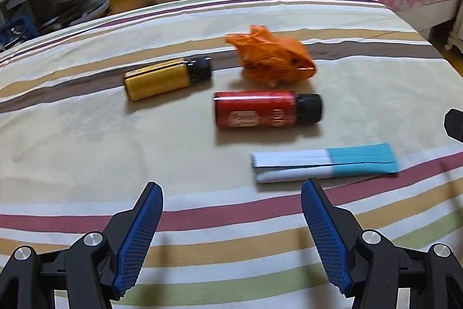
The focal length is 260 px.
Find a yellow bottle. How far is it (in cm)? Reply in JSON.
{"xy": [166, 78], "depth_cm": 19.5}
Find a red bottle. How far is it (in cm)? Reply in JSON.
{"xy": [266, 109], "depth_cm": 16.0}
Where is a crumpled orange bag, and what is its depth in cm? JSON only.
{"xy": [274, 55], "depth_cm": 17.8}
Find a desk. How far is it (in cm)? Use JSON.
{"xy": [15, 158], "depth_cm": 16.8}
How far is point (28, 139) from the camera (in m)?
0.182
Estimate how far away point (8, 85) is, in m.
0.249
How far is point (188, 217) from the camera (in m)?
0.135
